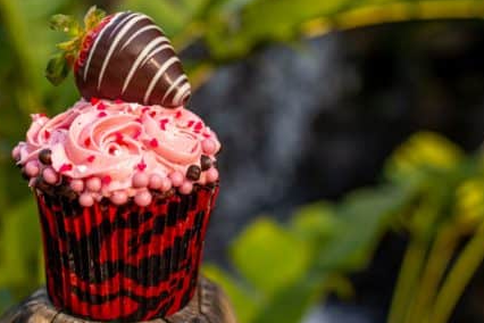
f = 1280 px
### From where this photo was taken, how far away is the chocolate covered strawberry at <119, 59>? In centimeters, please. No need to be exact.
Maybe 44 cm.

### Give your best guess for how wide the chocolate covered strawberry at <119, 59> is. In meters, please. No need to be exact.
Just about 0.03 m.

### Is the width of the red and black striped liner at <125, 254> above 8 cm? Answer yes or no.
no

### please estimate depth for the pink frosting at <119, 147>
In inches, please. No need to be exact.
17 in.

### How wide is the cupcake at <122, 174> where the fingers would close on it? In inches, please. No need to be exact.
Approximately 3 in.

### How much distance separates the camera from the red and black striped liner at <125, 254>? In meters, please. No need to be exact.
The red and black striped liner at <125, 254> sits about 0.45 m away.

